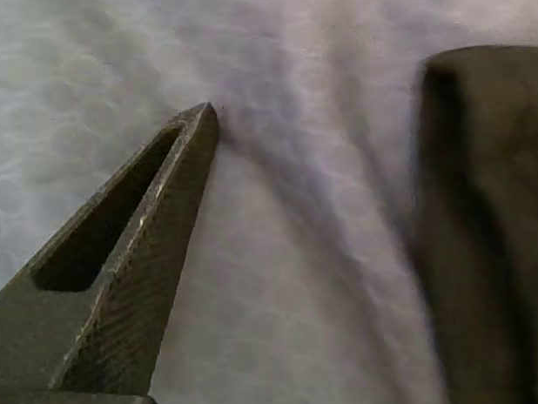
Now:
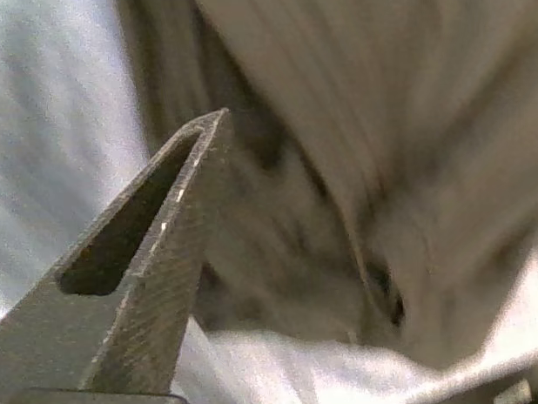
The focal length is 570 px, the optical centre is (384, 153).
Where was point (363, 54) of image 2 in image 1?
out of view
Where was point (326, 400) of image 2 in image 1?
out of view
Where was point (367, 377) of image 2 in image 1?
out of view
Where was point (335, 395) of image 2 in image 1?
out of view
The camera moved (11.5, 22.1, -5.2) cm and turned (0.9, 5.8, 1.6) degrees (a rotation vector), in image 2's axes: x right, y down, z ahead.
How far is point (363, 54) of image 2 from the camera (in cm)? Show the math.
Same point in image 1: out of view, so can't triangulate
Estimated depth: about 19.1 cm
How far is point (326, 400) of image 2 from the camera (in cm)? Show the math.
Same point in image 1: out of view, so can't triangulate
Estimated depth: about 19.7 cm
